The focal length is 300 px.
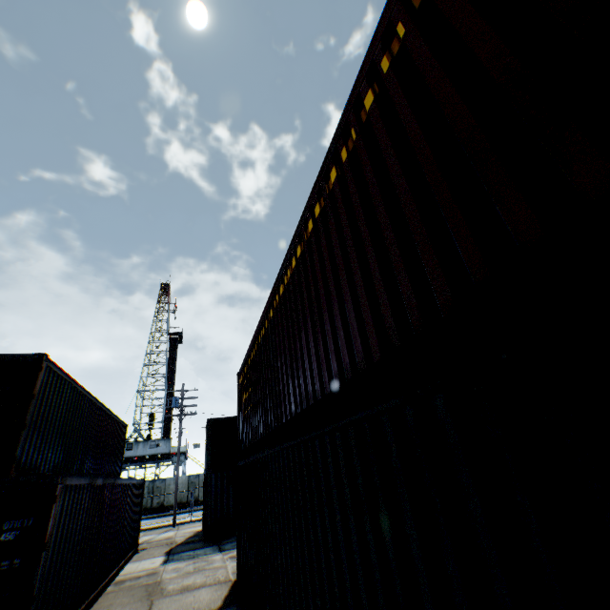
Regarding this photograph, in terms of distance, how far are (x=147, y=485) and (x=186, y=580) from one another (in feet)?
105

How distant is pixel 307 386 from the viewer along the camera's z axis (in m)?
4.32

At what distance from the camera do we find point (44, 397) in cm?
820

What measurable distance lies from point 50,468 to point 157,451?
36.0m

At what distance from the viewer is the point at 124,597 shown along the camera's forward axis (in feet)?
27.5

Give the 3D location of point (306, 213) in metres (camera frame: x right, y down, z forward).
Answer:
(0.02, -1.37, 4.56)

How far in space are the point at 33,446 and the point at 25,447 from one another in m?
0.41

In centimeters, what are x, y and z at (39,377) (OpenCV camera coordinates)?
(-678, 186, 779)

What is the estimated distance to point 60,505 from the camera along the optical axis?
5.97 m

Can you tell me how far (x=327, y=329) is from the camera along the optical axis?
367 centimetres

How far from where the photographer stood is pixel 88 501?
299 inches

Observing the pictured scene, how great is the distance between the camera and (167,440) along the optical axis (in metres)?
40.3

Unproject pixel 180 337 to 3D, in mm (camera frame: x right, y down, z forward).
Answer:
(-21945, 5802, 53812)

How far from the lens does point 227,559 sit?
10.9 metres

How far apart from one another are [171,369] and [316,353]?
179ft

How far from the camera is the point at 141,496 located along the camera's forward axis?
15.2 meters

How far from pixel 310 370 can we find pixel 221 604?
6.89 m
